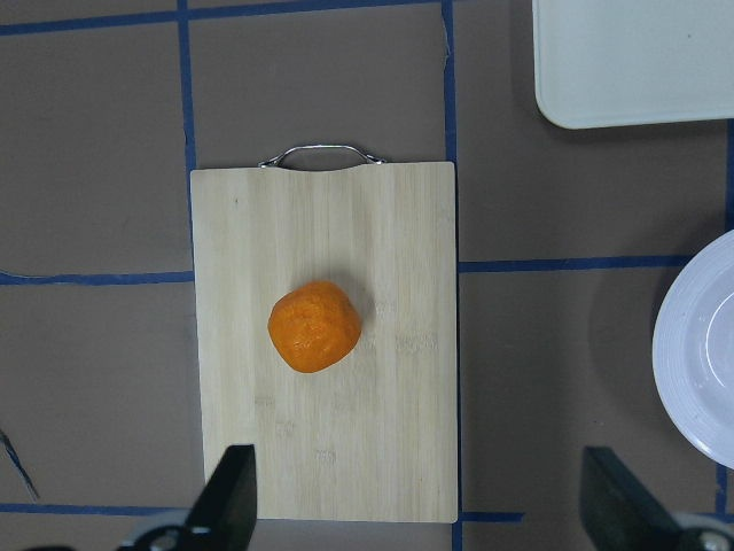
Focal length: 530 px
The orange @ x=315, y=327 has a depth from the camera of 0.42 m.
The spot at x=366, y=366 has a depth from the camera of 0.49 m.
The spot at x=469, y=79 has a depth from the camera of 0.47 m.
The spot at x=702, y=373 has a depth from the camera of 0.46 m.
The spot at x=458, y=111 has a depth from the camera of 0.47 m.
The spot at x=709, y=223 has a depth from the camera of 0.47 m.
